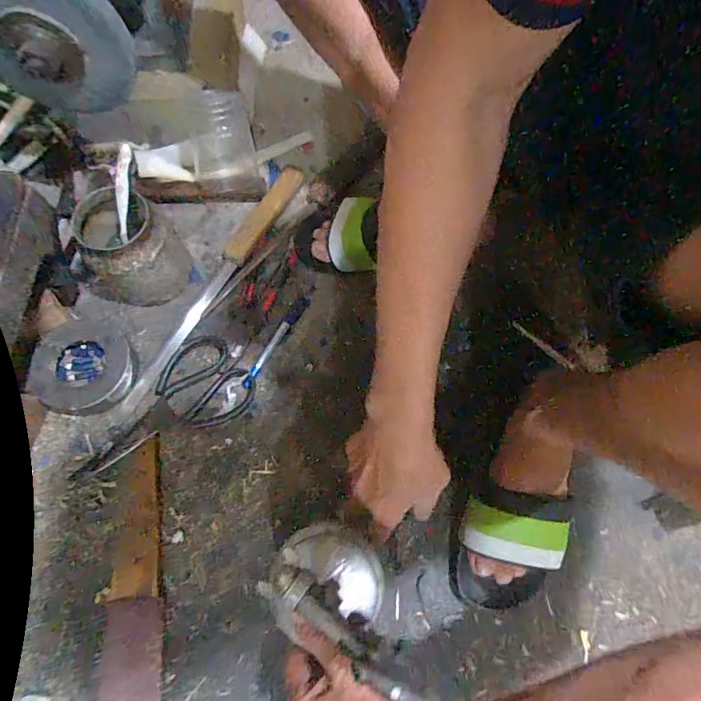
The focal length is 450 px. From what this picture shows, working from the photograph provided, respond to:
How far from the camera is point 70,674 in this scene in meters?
0.438

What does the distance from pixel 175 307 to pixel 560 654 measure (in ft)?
1.897

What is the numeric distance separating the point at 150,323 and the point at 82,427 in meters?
0.144

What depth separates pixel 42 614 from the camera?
458mm

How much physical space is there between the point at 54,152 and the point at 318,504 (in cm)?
58.4

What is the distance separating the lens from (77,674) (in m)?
0.436

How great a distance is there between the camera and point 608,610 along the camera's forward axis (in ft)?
1.533

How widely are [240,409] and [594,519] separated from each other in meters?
0.417

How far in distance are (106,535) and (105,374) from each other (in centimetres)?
18.2

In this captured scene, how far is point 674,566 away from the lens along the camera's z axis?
0.482m

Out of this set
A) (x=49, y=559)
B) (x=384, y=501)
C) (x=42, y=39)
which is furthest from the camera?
(x=49, y=559)

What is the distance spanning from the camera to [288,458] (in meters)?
0.509

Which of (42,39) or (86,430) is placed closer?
(42,39)

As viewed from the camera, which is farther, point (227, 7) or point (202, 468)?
point (227, 7)

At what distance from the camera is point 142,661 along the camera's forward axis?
1.436 ft

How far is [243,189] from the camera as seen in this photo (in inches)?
24.13

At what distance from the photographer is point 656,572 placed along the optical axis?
0.481 metres

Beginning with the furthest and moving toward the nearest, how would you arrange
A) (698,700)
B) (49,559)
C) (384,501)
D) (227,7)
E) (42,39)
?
1. (227,7)
2. (49,559)
3. (42,39)
4. (384,501)
5. (698,700)

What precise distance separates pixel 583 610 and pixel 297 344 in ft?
1.399

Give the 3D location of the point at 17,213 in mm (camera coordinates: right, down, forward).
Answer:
(-307, -126, 412)

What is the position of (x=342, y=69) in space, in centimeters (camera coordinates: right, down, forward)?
(-0.8, -27.8, 44.2)

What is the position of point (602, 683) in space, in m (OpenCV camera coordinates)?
(0.145, 0.192, 0.258)

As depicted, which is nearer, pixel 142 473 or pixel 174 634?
pixel 174 634
